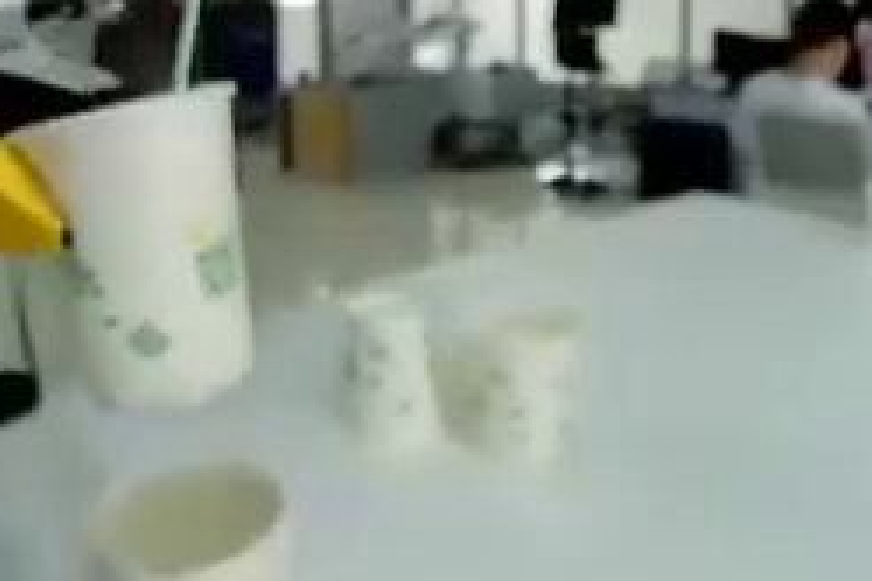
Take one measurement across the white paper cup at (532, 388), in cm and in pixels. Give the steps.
Real size ~ 5.9 cm
Endpoints: (471, 388), (572, 388)
Apparent size = 572 - 471 = 101 px
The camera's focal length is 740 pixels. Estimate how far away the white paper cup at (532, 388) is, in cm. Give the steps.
Depth = focal length * real size / apparent size = 740 * 5.9 / 101 = 43.2 cm
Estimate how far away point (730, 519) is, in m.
0.368
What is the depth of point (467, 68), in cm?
560.3
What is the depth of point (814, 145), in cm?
164.7
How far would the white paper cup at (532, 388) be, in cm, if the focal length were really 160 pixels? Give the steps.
Depth = focal length * real size / apparent size = 160 * 5.9 / 101 = 9.3 cm
